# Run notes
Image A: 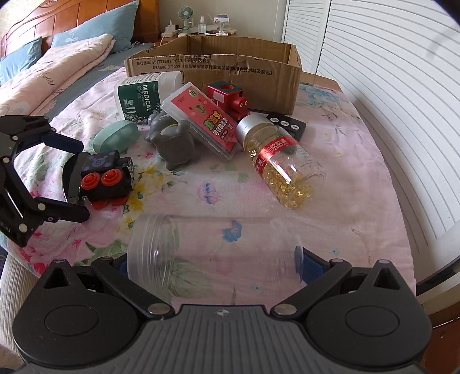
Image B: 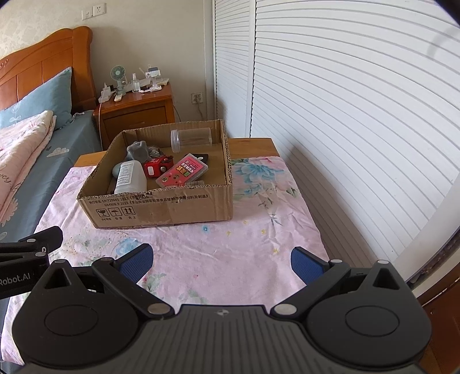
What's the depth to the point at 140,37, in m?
1.081 m
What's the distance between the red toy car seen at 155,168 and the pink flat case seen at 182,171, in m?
0.055 m
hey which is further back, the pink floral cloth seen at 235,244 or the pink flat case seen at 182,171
the pink flat case
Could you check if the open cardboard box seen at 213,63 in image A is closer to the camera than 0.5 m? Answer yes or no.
yes
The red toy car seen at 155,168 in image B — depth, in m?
0.393 m
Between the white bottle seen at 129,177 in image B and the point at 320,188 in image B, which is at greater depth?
the point at 320,188 in image B
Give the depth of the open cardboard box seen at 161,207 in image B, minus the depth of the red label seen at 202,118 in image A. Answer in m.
0.110 m
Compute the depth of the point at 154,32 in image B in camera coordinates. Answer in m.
1.088 m
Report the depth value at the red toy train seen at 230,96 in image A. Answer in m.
0.221 m
